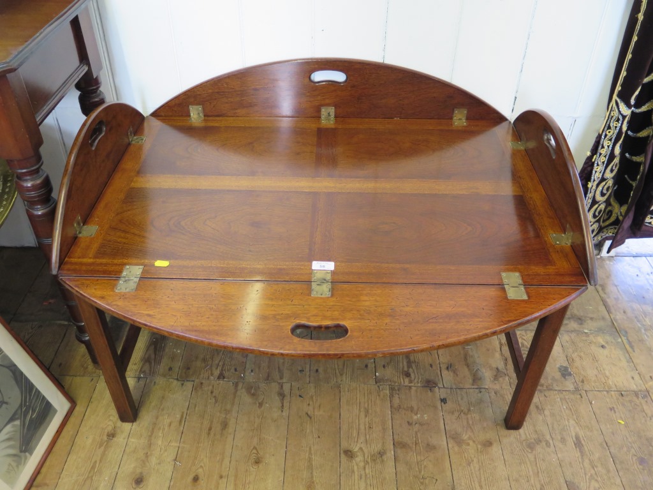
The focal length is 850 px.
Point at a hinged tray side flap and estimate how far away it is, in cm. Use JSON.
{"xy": [559, 182], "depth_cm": 152.5}
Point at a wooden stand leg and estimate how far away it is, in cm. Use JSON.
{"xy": [109, 360], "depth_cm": 161.4}
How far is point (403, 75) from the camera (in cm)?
175.0
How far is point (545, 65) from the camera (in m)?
1.82
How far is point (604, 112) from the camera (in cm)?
191.8
